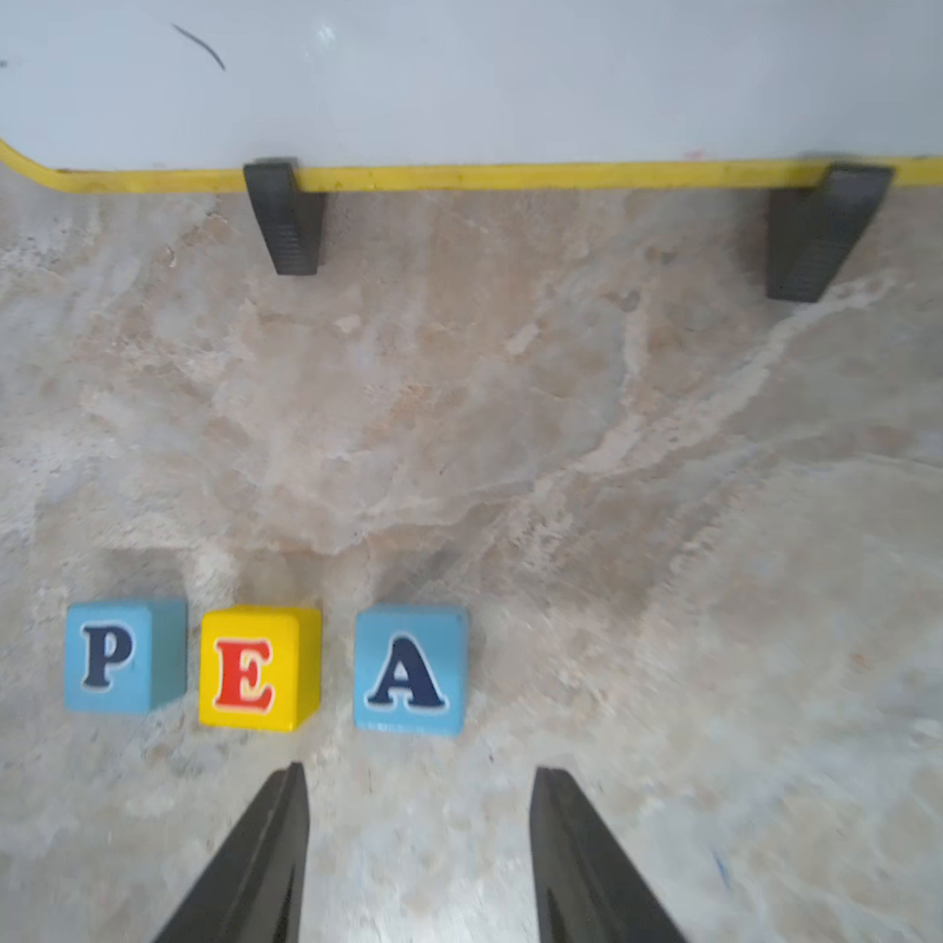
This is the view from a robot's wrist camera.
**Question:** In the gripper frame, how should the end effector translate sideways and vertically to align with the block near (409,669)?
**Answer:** 4 mm left, 21 mm down.

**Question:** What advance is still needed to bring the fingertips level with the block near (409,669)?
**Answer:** 48 mm.

